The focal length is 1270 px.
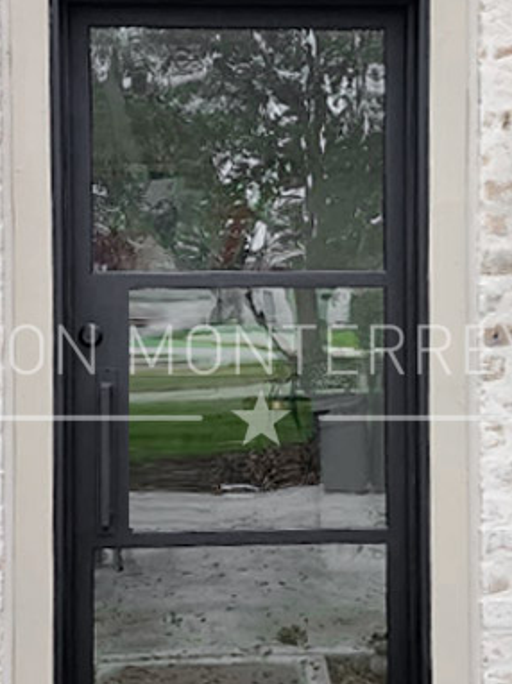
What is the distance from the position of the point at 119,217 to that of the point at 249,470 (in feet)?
2.61

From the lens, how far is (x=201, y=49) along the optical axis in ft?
11.6

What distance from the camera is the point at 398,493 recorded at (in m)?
3.59

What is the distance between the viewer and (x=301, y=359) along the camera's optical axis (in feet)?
11.8

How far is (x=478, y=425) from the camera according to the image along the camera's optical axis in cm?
343

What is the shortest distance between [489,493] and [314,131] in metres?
1.12

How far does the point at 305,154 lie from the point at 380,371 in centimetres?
65

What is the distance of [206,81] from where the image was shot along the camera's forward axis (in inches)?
140

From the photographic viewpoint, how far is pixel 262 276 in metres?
3.57

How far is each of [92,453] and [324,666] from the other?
90 cm

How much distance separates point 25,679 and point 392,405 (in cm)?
125

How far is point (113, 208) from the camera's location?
3.54 meters

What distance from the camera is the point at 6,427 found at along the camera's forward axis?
336cm

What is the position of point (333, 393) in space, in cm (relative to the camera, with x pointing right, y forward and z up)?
(22, 360, -15)

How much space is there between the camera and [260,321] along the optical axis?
358 centimetres

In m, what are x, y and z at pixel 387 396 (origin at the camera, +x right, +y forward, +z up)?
(0.37, 3.59, -0.15)

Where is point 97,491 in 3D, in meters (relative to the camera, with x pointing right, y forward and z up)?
(-0.44, 3.53, -0.42)

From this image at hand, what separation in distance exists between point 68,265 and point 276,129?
2.27 feet
